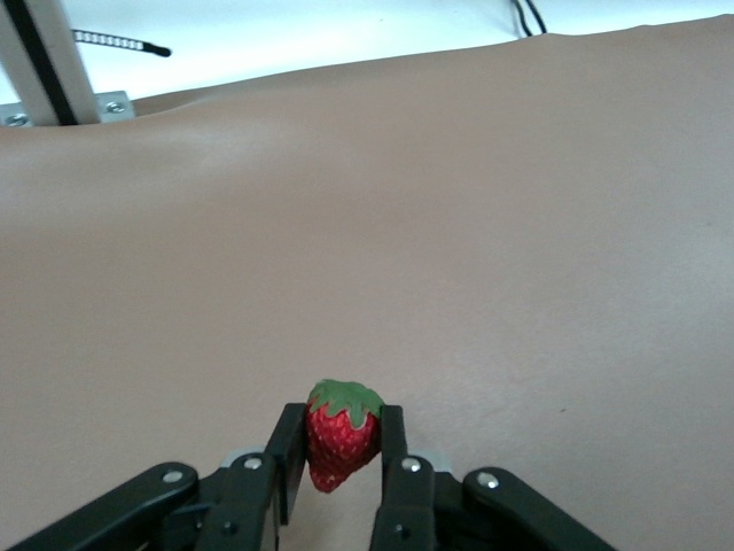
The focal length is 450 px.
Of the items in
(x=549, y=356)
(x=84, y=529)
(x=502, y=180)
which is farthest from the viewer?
(x=502, y=180)

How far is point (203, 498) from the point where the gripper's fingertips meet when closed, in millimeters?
63

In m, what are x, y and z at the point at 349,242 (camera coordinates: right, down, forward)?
(-0.014, -0.025, 0.293)

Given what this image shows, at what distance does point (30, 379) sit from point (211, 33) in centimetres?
32.7

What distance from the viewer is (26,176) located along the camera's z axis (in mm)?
274

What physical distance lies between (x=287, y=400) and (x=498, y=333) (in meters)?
0.133

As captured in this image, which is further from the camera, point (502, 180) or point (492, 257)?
point (502, 180)

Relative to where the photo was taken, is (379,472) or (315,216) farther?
(315,216)

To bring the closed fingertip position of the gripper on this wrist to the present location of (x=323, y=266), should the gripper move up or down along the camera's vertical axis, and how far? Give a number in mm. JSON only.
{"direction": "up", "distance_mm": 71}

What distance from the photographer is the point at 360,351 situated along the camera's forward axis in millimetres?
251

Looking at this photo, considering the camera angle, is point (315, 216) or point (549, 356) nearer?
point (549, 356)

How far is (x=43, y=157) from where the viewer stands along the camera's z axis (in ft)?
0.929

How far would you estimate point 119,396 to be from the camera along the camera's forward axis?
0.703ft

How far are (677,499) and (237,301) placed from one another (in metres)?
0.263

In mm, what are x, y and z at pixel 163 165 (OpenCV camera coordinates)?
(-140, -78, 300)

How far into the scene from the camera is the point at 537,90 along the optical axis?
445mm

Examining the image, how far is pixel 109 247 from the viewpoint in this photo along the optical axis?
0.258m

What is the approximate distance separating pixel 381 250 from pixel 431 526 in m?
0.217

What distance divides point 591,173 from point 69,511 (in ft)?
1.382

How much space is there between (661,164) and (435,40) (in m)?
0.265

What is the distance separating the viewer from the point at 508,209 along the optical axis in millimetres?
339

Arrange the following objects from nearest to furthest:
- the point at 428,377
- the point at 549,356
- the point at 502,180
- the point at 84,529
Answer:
the point at 84,529, the point at 428,377, the point at 549,356, the point at 502,180

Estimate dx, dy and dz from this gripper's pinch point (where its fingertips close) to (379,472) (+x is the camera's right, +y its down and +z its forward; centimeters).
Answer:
(1.4, 3.2, 5.2)

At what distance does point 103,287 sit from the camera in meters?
0.244

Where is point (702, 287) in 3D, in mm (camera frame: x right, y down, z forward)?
(250, 5, 332)

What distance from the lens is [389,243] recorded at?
0.299 m

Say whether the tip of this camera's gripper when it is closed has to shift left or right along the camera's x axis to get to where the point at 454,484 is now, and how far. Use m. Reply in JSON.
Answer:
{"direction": "right", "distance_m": 0.033}
